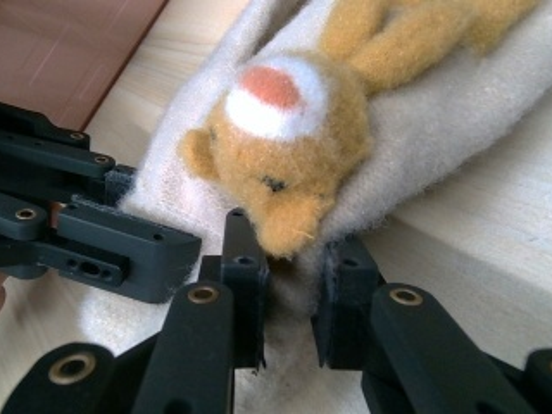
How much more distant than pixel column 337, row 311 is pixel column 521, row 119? Roughly 27 mm
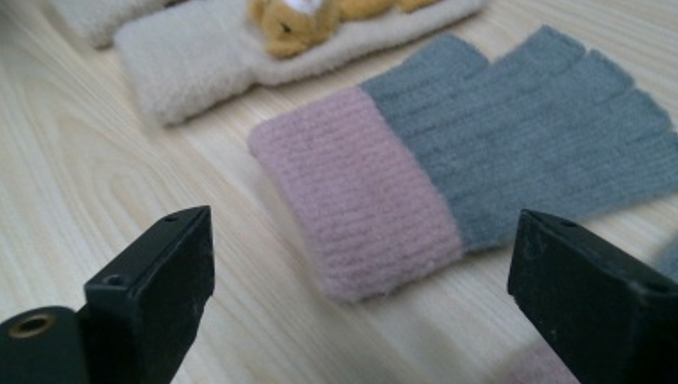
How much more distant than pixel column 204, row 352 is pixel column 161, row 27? Roughly 72 mm
